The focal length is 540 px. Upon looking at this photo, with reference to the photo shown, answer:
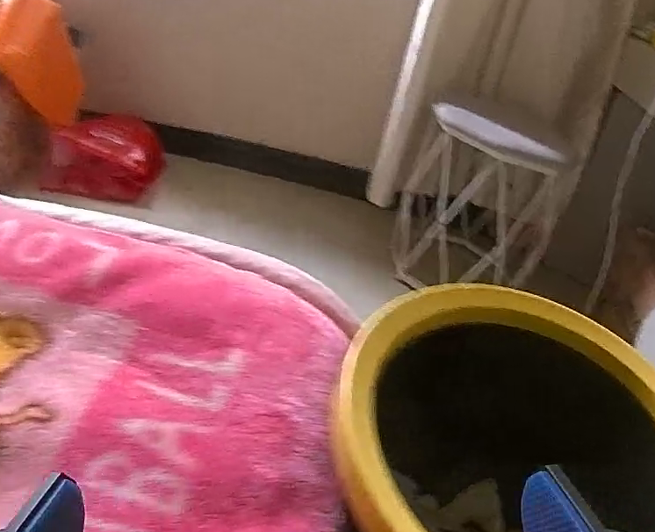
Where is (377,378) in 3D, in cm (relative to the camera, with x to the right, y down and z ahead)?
(2.8, 6.3, 29.9)

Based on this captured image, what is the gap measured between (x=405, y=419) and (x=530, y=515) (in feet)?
0.97

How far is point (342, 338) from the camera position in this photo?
38.0 centimetres

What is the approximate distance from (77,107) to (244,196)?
57.4 centimetres

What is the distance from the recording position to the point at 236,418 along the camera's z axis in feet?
0.91

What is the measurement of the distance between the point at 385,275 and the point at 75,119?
1014 millimetres

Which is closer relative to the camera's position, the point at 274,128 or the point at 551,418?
the point at 551,418

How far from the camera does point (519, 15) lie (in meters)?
1.17

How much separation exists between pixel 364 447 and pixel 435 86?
112.3 cm

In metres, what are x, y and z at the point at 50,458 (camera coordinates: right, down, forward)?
(-0.135, 0.091, 0.227)

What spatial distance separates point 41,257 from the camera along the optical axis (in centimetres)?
34.3

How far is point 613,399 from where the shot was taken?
1.202 feet

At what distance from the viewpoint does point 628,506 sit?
13.10 inches

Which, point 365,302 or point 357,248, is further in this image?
point 357,248

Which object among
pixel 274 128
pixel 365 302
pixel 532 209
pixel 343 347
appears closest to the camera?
pixel 343 347

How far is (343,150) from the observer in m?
1.56

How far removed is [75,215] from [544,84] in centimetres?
120.9

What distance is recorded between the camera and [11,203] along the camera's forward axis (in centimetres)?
40.6

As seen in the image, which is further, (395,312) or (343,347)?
(343,347)

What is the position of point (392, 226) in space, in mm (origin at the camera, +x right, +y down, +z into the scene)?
(183, -113, 1528)

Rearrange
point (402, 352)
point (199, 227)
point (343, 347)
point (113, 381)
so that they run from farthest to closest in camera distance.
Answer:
point (199, 227)
point (343, 347)
point (402, 352)
point (113, 381)

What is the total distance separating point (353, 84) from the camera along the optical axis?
1.44m

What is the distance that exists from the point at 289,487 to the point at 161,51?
4.937ft
